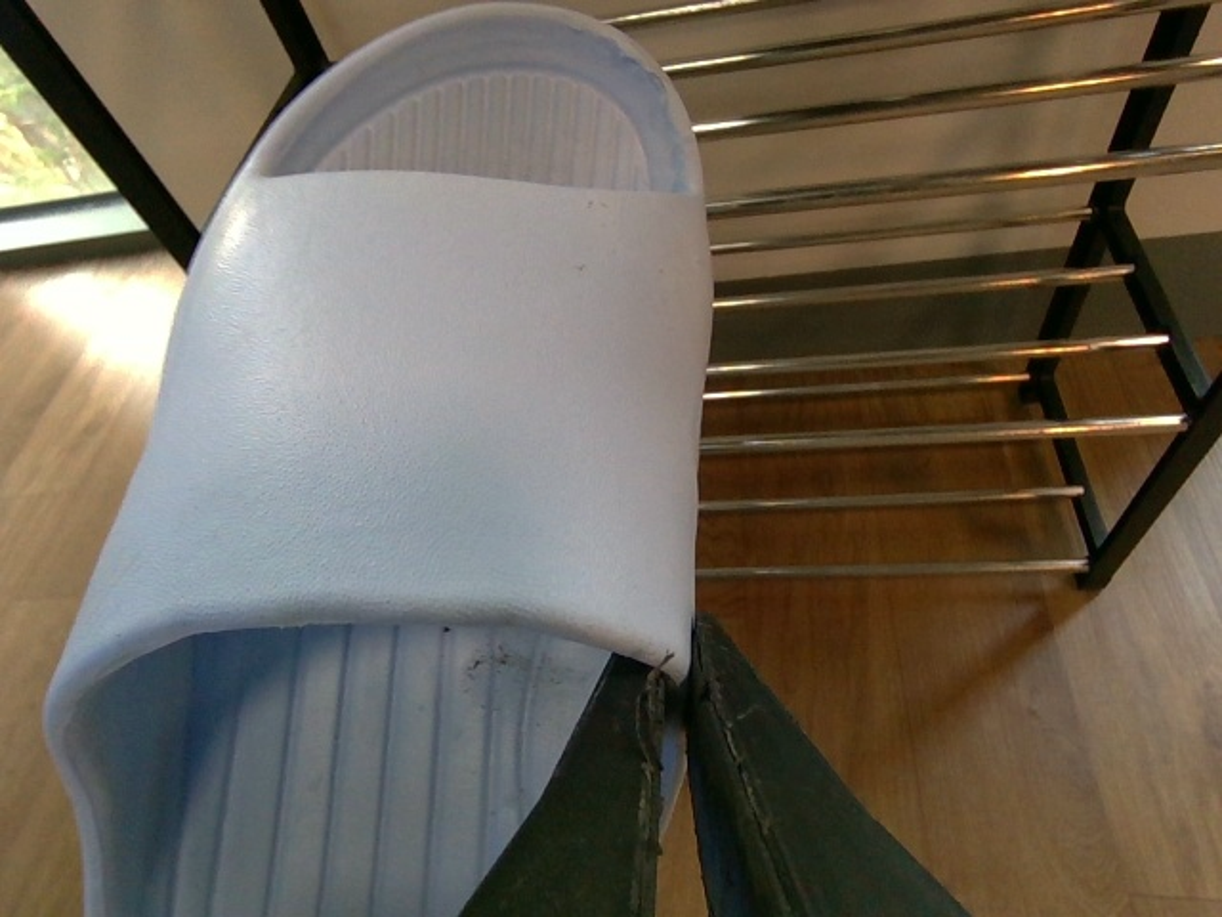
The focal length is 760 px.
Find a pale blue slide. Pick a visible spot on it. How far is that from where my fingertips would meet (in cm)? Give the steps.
Where the fingertips would meet: at (670, 638), depth ~ 10.0 cm
Pale blue slide: at (442, 383), depth ~ 9.2 cm
Forward = object depth - fingertip depth = 9.2 - 10.0 = -0.8 cm
Right of the fingertips ~ -2.8 cm
Down from the fingertips ~ -3.3 cm
Straight-line distance = sqrt(forward**2 + right**2 + down**2) = sqrt((-0.8)**2 + (-2.8)**2 + (-3.3)**2) = 4.4 cm
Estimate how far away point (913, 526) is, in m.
0.607
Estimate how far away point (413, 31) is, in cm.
13.8
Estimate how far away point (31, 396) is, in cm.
95.1
